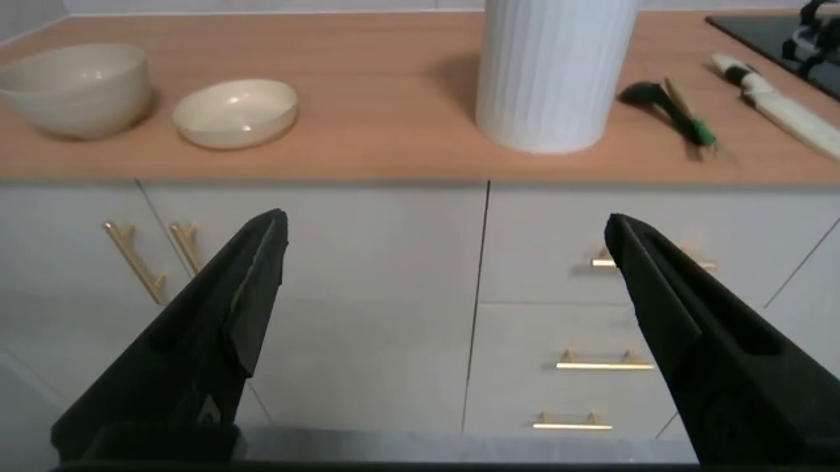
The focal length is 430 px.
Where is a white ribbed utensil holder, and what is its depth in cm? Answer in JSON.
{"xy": [554, 66], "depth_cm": 36.8}
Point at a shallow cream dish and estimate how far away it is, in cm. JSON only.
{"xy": [236, 112], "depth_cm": 50.2}
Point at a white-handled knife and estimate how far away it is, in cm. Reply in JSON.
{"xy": [775, 100], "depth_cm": 49.6}
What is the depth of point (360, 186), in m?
0.445
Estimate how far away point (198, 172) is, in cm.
42.7
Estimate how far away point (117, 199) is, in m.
0.479
